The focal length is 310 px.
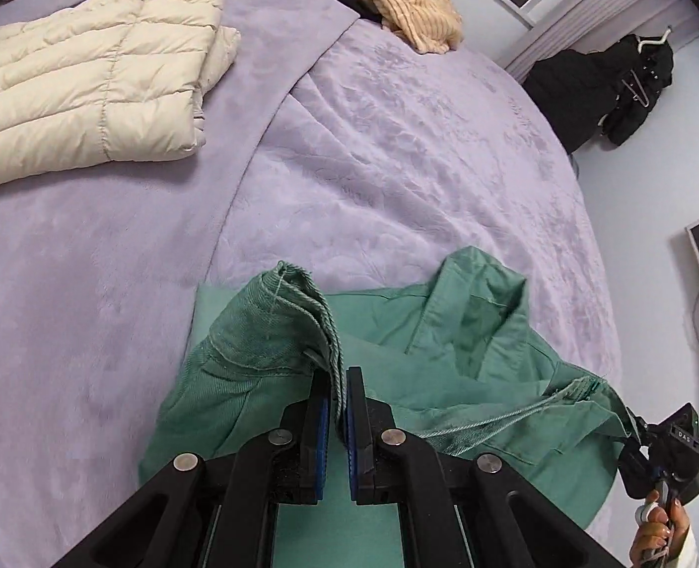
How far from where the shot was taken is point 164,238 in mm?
176

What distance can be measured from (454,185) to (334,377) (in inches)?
13.55

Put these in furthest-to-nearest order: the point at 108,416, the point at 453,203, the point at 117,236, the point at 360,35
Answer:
1. the point at 360,35
2. the point at 453,203
3. the point at 117,236
4. the point at 108,416

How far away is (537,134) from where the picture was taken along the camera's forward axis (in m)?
0.71

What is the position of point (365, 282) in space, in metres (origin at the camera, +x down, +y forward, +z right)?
(-0.001, 0.249, 0.013)

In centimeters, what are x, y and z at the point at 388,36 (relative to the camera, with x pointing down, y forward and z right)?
(-55.8, 52.1, 9.4)

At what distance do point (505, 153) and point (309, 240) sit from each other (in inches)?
20.21

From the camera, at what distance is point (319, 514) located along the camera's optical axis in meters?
0.12

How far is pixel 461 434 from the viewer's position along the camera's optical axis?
0.16 meters

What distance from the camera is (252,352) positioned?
117mm

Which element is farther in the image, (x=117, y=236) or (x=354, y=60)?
(x=354, y=60)

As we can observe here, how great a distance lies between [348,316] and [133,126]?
204 millimetres

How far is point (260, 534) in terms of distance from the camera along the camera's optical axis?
41mm

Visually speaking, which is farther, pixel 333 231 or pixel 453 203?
pixel 453 203

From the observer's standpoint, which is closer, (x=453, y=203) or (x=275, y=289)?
(x=275, y=289)

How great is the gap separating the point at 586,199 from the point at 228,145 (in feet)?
5.62

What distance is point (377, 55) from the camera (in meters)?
0.45

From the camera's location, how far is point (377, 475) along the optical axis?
0.211ft

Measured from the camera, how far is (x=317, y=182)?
27.3 centimetres

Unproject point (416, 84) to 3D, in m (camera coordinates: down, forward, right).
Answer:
(-0.367, 0.468, 0.125)

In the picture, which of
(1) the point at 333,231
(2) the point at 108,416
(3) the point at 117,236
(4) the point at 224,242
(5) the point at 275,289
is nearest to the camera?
(5) the point at 275,289

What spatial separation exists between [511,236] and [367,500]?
15.50 inches

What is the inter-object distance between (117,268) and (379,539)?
0.23 metres
